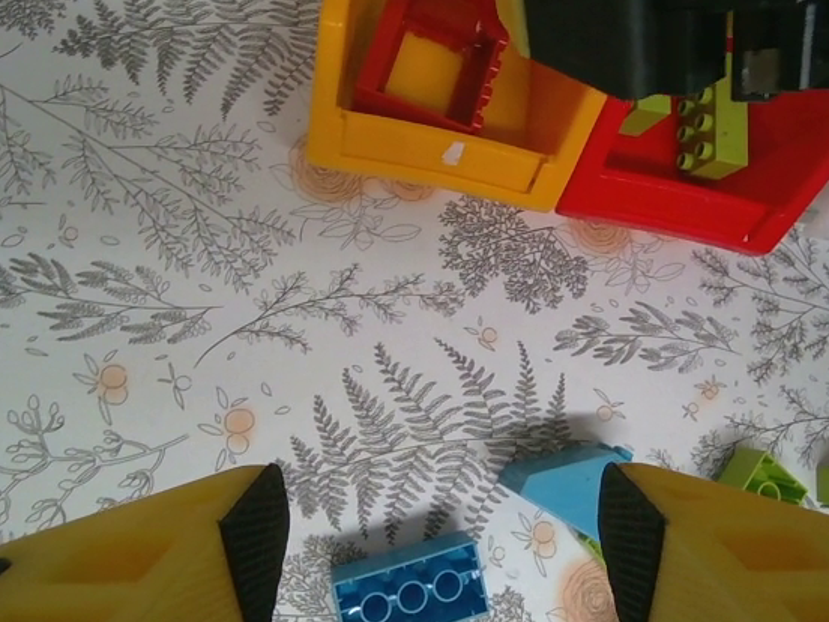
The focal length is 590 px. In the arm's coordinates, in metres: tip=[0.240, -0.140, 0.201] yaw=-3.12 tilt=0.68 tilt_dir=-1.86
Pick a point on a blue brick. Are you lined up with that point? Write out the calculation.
Blue brick: pixel (421, 588)
Going straight down, the gripper lands at: (343, 425)
Offset right in the picture ~ 0.033 m
Offset up in the picture ~ -0.068 m
Picture right, in the arm's axes = (cos(yaw), sin(yaw)) = (cos(-3.12), sin(-3.12)) = (-1.000, -0.022)
Picture up, in the arm's axes = (-sin(yaw), cos(yaw)) = (0.022, -1.000)
Move = offset right * picture right + offset up * picture up = 0.033 * (-1.000, -0.022) + (-0.068) * (0.022, -1.000) = (-0.034, 0.067) m
Goal = tip + move = (0.240, -0.140) + (-0.034, 0.067) = (0.206, -0.073) m
Distance to move = sqrt((-0.034)**2 + 0.067**2) = 0.075 m
Lined up (within 0.02 m)? 0.075 >= 0.02, so no
